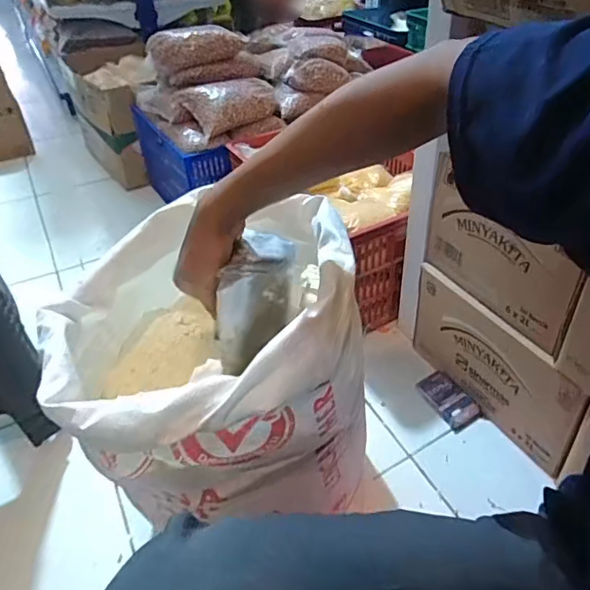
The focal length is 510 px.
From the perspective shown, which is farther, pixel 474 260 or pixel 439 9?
pixel 474 260

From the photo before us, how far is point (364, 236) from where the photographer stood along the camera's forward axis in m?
0.870

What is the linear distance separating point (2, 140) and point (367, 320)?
4.273 ft

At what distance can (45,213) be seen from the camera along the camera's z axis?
1.507 metres

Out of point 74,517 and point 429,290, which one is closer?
point 74,517

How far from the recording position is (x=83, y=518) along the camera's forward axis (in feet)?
2.522

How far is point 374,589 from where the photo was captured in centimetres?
24.7

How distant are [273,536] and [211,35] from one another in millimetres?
1184

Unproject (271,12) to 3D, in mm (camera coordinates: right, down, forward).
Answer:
(-111, -1419, 2455)

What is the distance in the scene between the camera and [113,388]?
678 mm

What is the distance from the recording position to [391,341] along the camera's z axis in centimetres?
101.7

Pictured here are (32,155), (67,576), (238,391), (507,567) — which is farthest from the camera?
(32,155)

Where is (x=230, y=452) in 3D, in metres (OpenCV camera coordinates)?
(-0.050, 0.132, 0.465)

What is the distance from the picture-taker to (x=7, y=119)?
1625 millimetres

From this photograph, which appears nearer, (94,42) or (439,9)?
(439,9)

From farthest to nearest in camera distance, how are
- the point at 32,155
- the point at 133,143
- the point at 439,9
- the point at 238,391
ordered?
the point at 32,155 > the point at 133,143 > the point at 439,9 > the point at 238,391

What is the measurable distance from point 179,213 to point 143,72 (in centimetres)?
104.3

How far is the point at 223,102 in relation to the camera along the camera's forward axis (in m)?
1.142

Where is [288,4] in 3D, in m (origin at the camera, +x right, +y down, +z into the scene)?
(-0.026, -1.447, 2.417)

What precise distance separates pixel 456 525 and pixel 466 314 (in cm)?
50.1

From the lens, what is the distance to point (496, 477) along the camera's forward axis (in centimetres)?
78.7

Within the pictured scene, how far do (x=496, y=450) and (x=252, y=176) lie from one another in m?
0.626

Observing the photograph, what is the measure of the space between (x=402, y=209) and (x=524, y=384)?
1.257ft
